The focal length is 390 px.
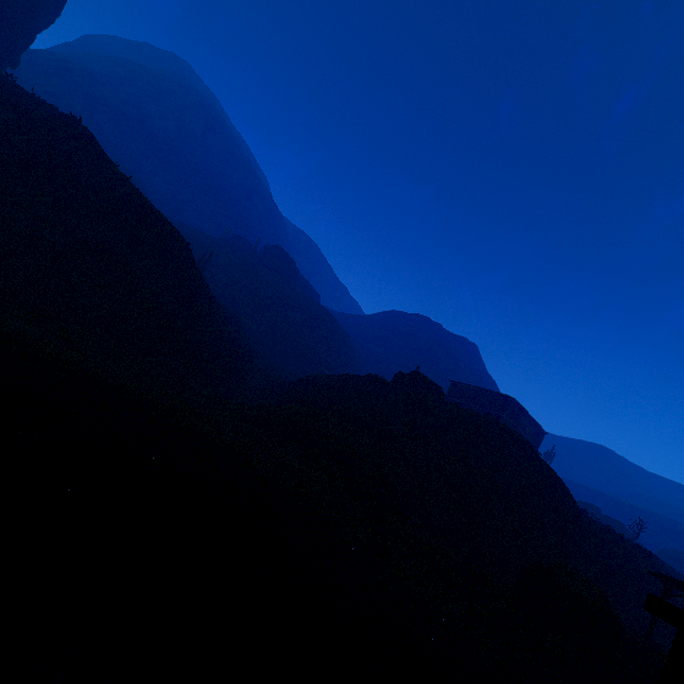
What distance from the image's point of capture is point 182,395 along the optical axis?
1885cm

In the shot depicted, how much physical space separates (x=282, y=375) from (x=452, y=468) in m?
25.4

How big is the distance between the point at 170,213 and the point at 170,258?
2299 inches

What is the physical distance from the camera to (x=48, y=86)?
70.1m

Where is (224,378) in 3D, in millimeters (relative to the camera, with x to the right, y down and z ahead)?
(-8838, 2825, 28905)

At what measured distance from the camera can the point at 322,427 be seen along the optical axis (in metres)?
19.9

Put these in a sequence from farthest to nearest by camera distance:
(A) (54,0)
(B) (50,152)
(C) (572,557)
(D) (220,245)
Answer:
(D) (220,245) > (A) (54,0) > (B) (50,152) > (C) (572,557)

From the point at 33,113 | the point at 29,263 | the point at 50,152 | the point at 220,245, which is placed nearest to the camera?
the point at 29,263

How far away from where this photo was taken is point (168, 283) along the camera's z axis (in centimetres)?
2611

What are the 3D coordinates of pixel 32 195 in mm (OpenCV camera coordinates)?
(-17284, -8118, 21643)

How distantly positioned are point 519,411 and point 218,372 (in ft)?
107

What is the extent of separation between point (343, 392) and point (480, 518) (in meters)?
12.5

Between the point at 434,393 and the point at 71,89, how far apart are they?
286ft

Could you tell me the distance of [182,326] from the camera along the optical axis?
2624cm

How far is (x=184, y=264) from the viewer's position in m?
28.8

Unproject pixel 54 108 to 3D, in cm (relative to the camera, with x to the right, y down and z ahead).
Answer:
(-2255, -1818, 3077)

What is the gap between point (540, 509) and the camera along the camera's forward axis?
2276 centimetres

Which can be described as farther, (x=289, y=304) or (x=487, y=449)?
(x=289, y=304)

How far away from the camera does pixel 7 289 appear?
1689cm

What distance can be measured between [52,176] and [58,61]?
7596cm

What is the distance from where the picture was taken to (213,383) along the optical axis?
2664 centimetres

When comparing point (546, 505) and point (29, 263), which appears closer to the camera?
point (29, 263)

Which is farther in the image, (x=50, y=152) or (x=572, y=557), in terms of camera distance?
(x=50, y=152)
